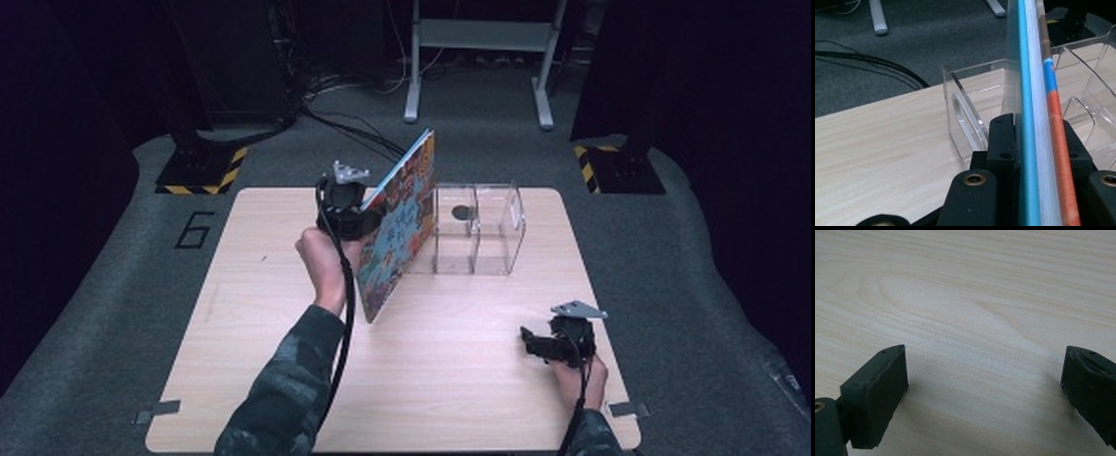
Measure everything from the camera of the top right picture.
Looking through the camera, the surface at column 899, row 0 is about 2078 millimetres away.
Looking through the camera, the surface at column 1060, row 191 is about 64 millimetres away.
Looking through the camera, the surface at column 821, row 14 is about 1935 millimetres away.
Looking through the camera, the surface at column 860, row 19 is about 1904 millimetres away.
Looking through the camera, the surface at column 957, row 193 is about 70 millimetres away.
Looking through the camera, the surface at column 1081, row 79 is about 391 millimetres away.
